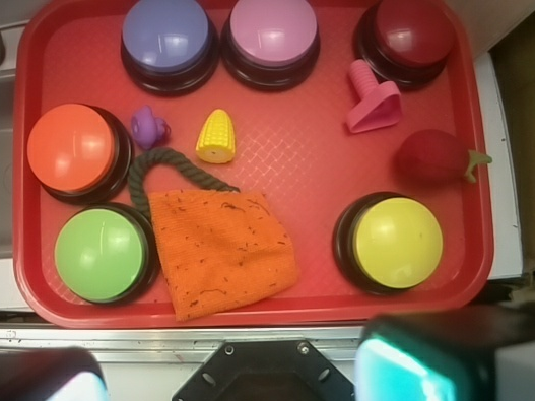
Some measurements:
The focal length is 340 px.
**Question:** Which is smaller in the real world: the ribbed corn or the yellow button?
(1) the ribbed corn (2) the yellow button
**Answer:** (1)

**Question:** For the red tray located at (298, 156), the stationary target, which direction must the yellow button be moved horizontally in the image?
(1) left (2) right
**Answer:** (1)

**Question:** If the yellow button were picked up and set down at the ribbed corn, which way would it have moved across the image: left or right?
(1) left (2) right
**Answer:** (1)

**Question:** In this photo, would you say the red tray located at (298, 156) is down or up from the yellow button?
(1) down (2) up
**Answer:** (2)

